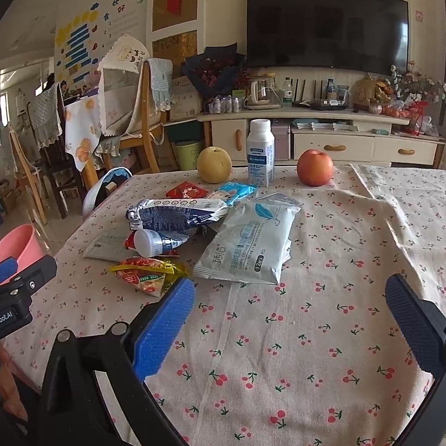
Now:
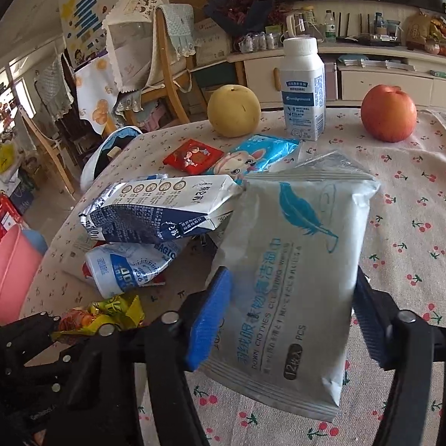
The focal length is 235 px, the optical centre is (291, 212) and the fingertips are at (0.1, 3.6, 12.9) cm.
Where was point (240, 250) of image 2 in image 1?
[233, 224]
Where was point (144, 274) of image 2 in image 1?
[176, 242]
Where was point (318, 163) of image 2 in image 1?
[267, 198]
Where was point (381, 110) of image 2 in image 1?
[309, 166]
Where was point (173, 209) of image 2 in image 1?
[196, 209]
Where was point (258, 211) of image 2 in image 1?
[244, 211]
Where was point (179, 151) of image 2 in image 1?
[178, 188]
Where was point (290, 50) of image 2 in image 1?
[253, 128]
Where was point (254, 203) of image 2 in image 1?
[242, 208]
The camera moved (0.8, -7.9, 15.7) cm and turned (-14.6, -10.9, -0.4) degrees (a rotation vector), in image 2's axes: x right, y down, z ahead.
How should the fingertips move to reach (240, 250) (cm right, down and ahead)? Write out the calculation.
In image 1: (233, 224)
Lens distortion: small
Corrected for the turn = (233, 224) rotated by (14.6, 10.9, 0.4) degrees = (279, 164)
Disparity in y = 164 − 250 = -86 px
Pixels from centre = 164 − 212 = -48 px
Depth = (focal length × move down − pixels from centre × move ahead) ÷ disparity = (235 × (-7.9) − (-48) × 15.7) ÷ (-86) = (-1856.5 − (-753.6)) ÷ (-86) = -1102.9 ÷ (-86) = 12.8 cm
Right of the camera ≈ -2.9 cm
Down from the camera ≈ 2.2 cm
From the fingertips = (right, down, depth) − fingertips = (-2.9, 2.2, 12.8) − (0.1, 3.6, 12.9) = (-3.0, -1.4, -0.1) cm
Would closing now pinch that exact spot? maybe
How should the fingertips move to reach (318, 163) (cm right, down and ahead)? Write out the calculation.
In image 1: (267, 198)
Lens distortion: too large to triangulate
Depth ≈ 25.5 cm
Right of the camera ≈ 2.9 cm
Down from the camera ≈ -5.5 cm
From the fingertips = (right, down, depth) − fingertips = (2.9, -5.5, 25.5) − (0.1, 3.6, 12.9) = (2.8, -9.1, 12.6) cm
Would closing now pinch that exact spot? no
